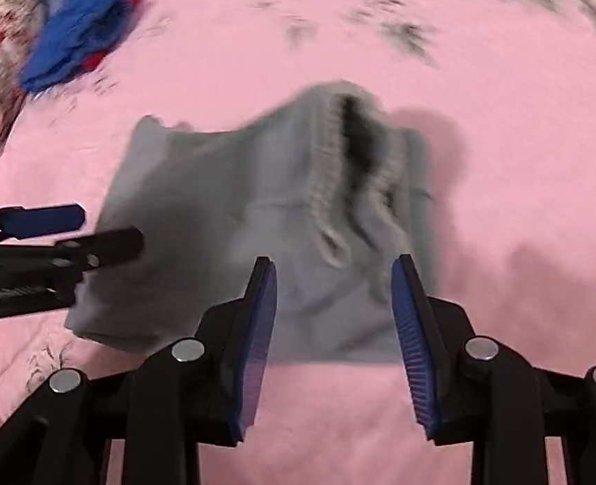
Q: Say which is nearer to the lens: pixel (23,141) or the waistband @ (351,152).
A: The waistband @ (351,152)
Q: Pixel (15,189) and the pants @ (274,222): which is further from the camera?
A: Pixel (15,189)
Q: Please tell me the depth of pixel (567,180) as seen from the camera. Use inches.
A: Around 7.7 in
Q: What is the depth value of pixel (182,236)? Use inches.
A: Around 10.7 in
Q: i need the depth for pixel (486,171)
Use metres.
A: Around 0.220 m
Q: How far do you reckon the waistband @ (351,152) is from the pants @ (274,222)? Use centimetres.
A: Around 5.8 cm
